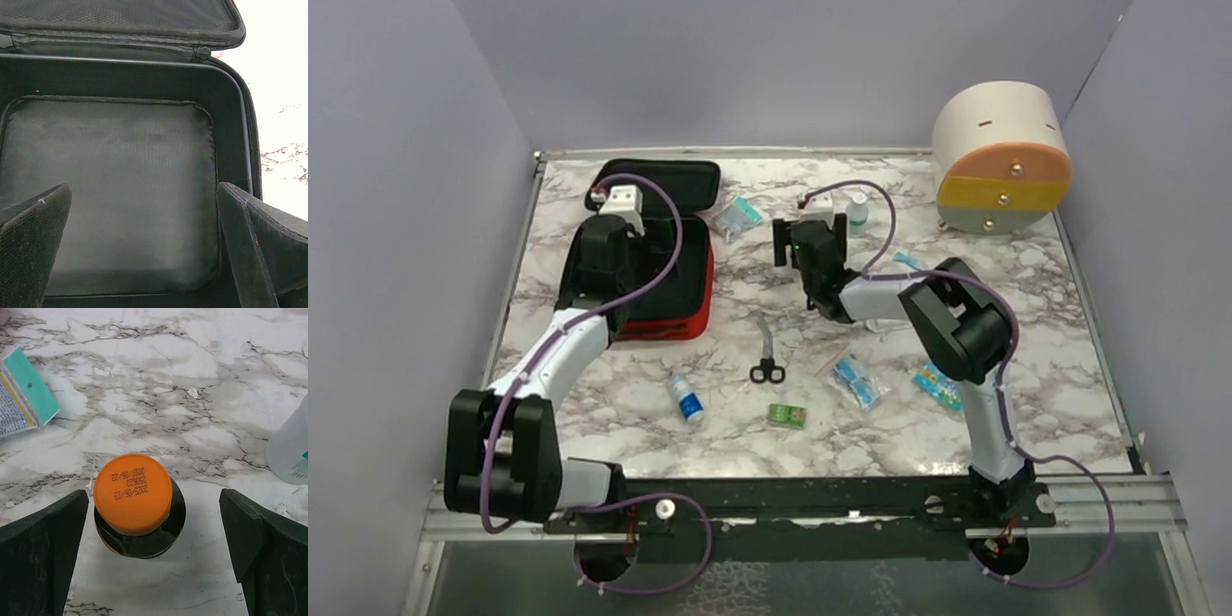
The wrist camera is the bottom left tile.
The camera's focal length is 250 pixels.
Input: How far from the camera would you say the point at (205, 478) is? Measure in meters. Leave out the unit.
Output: 0.194
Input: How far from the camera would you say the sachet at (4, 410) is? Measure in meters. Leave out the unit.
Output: 0.199
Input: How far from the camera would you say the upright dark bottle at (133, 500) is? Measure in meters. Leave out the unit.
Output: 0.089
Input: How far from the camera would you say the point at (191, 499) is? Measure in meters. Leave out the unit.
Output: 0.188
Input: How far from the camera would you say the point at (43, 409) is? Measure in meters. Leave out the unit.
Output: 0.207
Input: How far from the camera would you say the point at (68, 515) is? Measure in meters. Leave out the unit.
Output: 0.121
